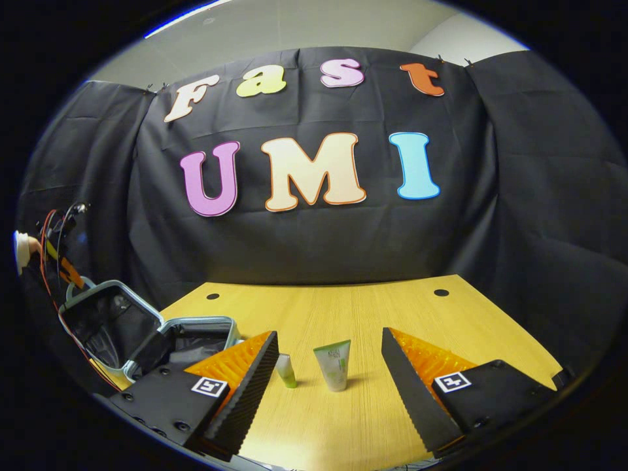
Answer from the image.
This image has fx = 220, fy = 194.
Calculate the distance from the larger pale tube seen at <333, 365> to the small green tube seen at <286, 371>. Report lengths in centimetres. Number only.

8.9

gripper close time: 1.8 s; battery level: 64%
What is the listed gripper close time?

1.8 seconds

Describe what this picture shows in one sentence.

A fisheye view shows a two-jawed gripper over a light wooden table with two tubes and an open dark case, in front of a black curtain with colourful letters spelling "Fast UMI".

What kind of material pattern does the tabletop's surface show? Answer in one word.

Woodgrain

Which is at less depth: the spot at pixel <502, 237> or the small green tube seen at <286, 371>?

small green tube seen at <286, 371>

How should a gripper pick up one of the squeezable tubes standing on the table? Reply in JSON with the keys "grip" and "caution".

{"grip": "close the jaws gently around the sides of the tube", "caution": "avoid squeezing hard, so the contents are not forced out and the tube does not tip over"}

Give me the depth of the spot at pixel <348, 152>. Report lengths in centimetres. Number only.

72.5

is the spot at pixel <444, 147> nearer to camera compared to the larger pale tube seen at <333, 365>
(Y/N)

N

